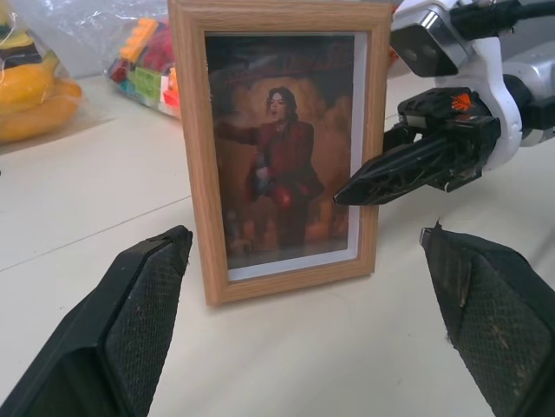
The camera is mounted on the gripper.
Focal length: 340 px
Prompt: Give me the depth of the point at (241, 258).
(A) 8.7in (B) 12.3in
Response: (A) 8.7in

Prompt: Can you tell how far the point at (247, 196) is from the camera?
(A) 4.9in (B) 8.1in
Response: (B) 8.1in

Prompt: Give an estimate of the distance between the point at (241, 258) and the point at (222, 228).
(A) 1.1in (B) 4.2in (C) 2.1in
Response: (A) 1.1in

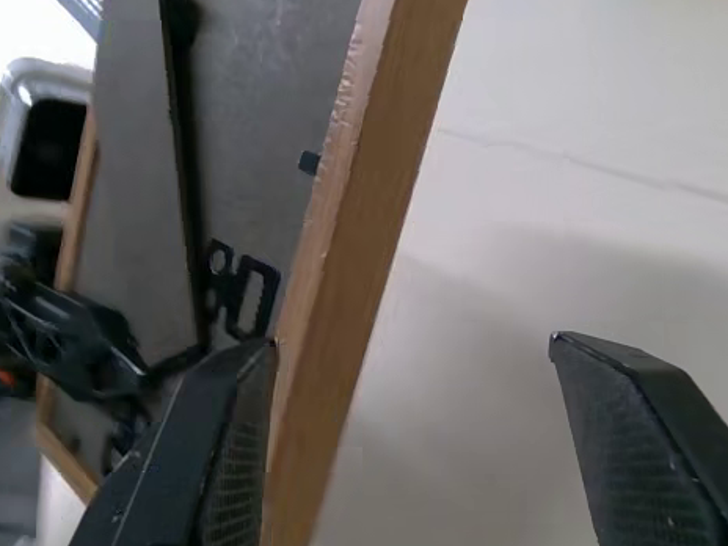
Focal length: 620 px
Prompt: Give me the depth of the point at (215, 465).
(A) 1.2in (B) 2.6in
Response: (B) 2.6in

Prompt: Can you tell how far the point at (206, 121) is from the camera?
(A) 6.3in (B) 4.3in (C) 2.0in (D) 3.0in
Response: (A) 6.3in

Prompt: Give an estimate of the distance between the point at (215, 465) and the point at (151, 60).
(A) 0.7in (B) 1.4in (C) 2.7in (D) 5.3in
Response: (D) 5.3in

